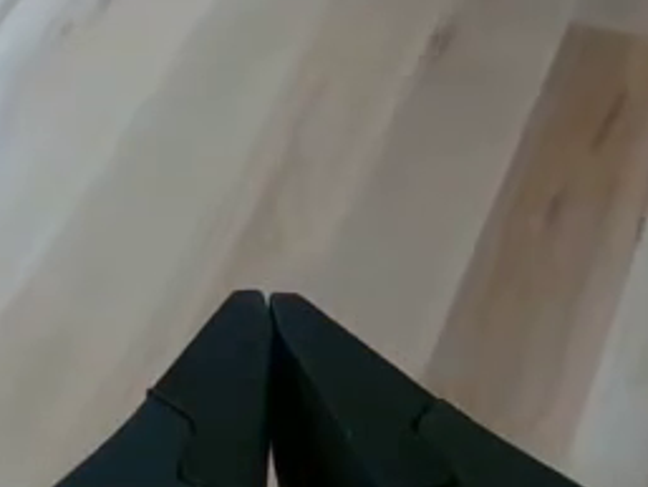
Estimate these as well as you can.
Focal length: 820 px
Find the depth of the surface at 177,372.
Its depth is about 7.8 cm.
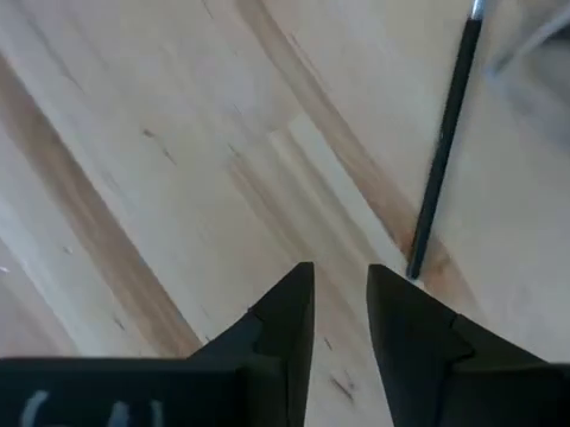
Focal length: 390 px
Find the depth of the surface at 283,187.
Its depth is about 15.7 cm.
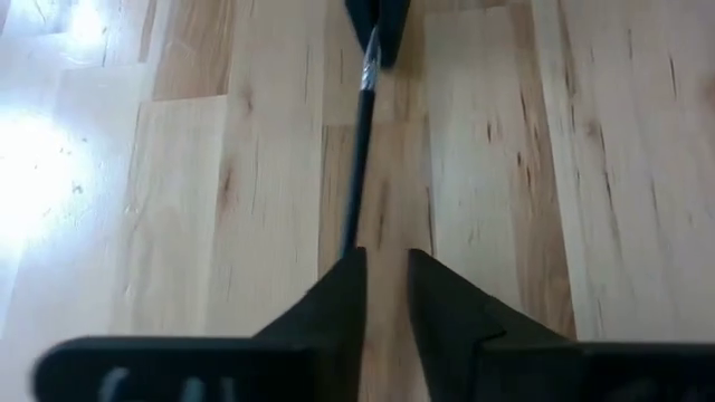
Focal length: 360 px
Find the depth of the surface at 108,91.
Its depth is about 17.1 cm.
